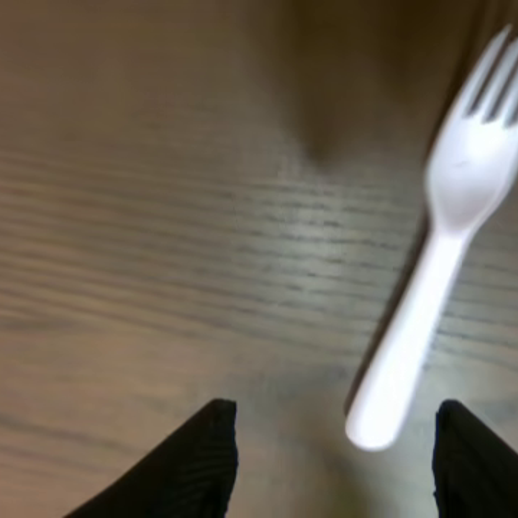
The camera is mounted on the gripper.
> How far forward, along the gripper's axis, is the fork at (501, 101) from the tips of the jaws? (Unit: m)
0.073
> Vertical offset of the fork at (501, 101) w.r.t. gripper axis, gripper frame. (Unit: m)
up by 0.054
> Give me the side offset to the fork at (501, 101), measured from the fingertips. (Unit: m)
right by 0.052
